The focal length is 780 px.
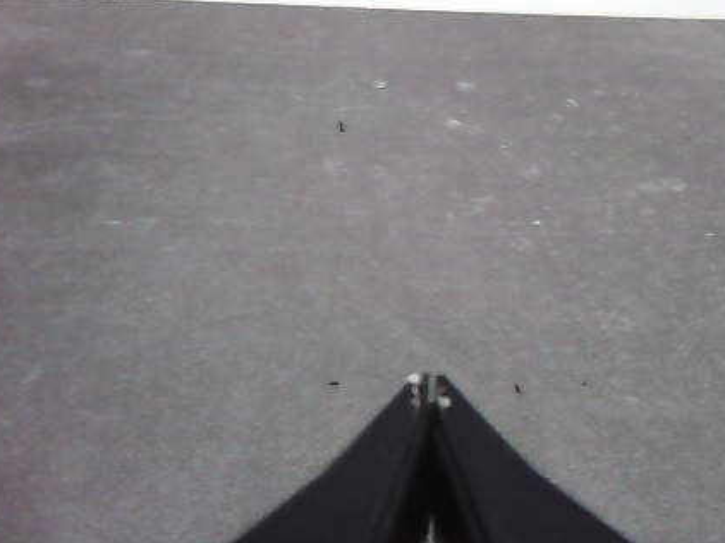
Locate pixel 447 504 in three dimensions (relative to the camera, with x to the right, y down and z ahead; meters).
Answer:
(0.011, 0.031, 0.103)

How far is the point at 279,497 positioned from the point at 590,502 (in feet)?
0.348

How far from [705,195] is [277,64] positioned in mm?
336

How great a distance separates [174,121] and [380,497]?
462 millimetres

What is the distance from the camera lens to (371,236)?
40.7 centimetres

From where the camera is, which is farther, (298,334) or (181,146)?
(181,146)

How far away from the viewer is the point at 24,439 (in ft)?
0.958

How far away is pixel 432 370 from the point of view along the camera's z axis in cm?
32.2

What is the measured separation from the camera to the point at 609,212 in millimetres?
433

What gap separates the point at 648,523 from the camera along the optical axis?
259mm

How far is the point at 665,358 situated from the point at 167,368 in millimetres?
208

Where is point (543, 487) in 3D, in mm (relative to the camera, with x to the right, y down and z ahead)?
(22, 26, 92)

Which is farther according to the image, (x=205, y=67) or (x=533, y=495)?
(x=205, y=67)

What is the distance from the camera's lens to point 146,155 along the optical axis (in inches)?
18.77

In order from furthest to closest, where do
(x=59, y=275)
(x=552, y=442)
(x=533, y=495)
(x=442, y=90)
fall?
1. (x=442, y=90)
2. (x=59, y=275)
3. (x=552, y=442)
4. (x=533, y=495)

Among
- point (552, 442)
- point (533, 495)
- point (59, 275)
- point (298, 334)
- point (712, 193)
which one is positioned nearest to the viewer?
point (533, 495)

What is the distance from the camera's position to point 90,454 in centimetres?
28.6

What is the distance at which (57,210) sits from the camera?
0.423 meters

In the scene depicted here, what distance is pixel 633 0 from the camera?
2.408ft

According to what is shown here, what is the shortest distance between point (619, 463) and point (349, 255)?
6.62 inches

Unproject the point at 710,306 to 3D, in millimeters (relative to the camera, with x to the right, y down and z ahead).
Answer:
(165, 17, 360)

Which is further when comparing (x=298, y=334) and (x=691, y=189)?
(x=691, y=189)

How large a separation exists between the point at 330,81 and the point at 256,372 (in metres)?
0.322
